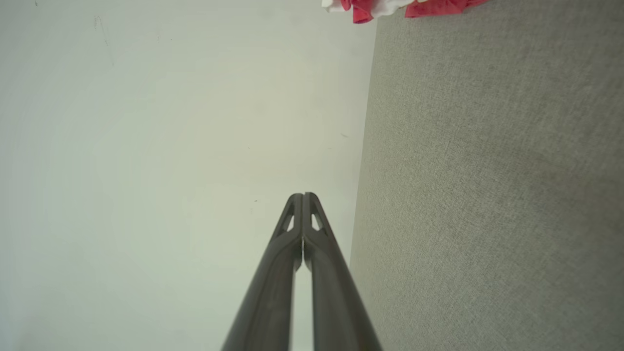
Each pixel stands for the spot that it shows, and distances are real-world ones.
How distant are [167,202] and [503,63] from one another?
61.9 cm

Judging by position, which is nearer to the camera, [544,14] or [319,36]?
[544,14]

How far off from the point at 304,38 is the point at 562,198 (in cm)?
50.2

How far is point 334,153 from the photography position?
56.6 centimetres

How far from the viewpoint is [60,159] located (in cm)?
49.1

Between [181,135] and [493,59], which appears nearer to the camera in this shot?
[493,59]

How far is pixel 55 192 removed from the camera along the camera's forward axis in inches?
20.13

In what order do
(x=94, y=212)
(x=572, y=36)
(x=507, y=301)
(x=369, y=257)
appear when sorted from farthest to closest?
(x=94, y=212), (x=369, y=257), (x=507, y=301), (x=572, y=36)

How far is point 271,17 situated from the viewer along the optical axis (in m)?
0.459

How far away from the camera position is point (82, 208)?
528mm

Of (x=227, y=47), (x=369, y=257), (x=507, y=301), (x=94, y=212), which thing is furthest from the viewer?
(x=94, y=212)

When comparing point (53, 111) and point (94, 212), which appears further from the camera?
point (94, 212)

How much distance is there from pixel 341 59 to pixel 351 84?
2.08 inches

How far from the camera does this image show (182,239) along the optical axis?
58.6 centimetres

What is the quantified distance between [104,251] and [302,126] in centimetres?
56.8

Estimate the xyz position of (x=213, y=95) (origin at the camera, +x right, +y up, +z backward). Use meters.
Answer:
(-0.202, 0.201, -0.490)

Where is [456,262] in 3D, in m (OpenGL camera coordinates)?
(0.118, -0.057, -0.192)

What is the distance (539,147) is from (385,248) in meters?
0.237

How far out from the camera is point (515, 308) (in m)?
0.142

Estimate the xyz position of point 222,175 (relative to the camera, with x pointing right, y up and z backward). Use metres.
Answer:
(-0.208, 0.040, -0.555)

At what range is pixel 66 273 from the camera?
0.572 meters

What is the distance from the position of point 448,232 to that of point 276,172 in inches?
16.85

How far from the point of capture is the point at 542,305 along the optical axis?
126mm
